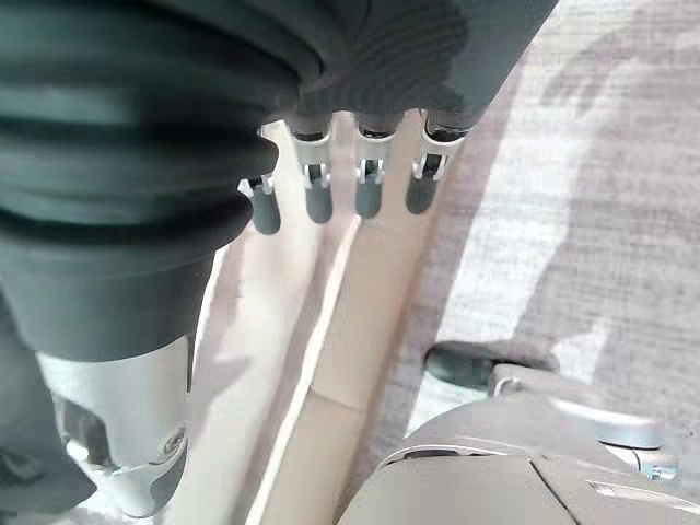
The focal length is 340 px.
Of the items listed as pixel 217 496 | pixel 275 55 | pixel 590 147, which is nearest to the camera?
pixel 275 55

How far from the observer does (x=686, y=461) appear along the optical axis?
47.9cm

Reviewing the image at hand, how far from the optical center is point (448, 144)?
0.13 m

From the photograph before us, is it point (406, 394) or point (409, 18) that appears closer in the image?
point (409, 18)

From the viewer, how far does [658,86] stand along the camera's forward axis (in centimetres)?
58.4

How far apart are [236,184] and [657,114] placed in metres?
0.81

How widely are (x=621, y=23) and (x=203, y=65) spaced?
0.91 metres

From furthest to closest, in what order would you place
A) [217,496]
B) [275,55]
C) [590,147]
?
[590,147], [217,496], [275,55]

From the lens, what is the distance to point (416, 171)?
15.1 centimetres

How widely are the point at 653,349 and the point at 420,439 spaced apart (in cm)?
56.8

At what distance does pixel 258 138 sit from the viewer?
0.07 metres

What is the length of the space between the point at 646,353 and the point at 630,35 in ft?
1.87

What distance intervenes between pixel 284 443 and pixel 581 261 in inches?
21.60

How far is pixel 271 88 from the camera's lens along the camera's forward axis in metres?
0.06

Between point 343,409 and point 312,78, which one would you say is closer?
point 312,78

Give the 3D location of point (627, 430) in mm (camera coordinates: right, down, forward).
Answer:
(200, 103, 233)

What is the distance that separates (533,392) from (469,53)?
274mm

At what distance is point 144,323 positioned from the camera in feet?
0.22

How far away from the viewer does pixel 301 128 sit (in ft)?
0.38

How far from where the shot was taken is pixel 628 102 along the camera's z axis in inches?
23.42

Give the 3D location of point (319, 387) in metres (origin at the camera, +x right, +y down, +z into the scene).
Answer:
(-0.016, 0.120, 0.378)

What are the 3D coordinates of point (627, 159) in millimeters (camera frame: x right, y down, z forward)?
(497, -204, 580)
